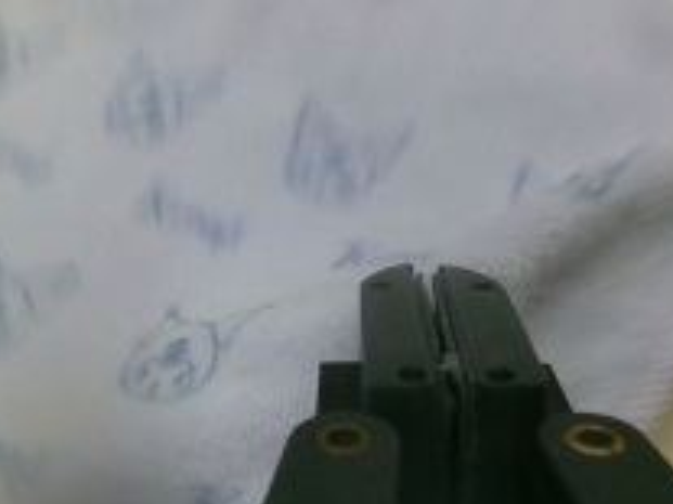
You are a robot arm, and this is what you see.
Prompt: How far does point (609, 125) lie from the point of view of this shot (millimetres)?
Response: 151 mm.

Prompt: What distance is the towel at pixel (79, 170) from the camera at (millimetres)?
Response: 192 mm.

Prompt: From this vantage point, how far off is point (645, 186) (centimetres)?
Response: 13.1 cm.

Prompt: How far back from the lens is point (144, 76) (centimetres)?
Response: 20.1 cm.

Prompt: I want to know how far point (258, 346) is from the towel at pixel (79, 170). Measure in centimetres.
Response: 8.2 cm.

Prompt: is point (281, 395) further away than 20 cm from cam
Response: No.

